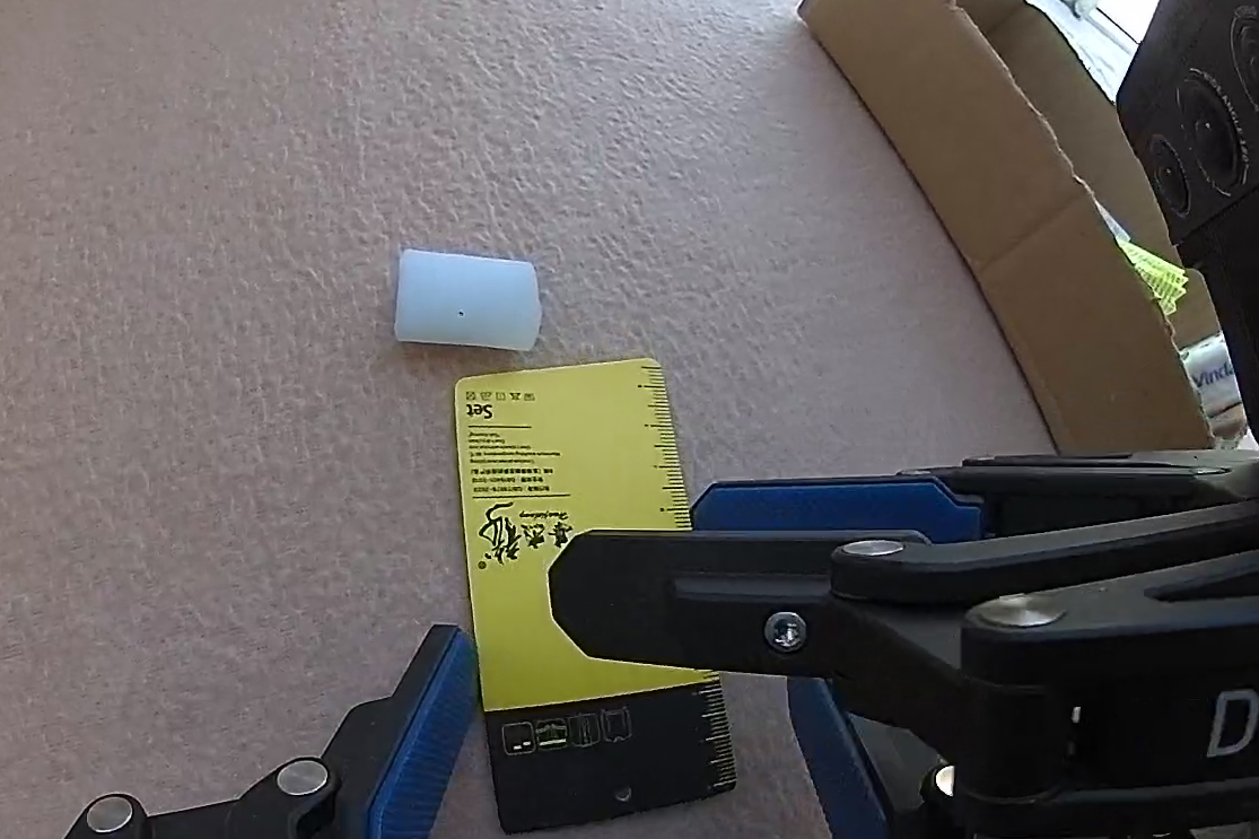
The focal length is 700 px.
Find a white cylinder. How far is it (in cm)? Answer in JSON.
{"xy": [449, 297], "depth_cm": 13.7}
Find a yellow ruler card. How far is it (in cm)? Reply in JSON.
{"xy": [562, 449], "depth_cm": 14.6}
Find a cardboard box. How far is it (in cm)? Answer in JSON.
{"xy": [964, 72], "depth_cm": 21.0}
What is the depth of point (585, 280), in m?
0.17
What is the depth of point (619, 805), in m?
0.12
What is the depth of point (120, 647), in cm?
9.7
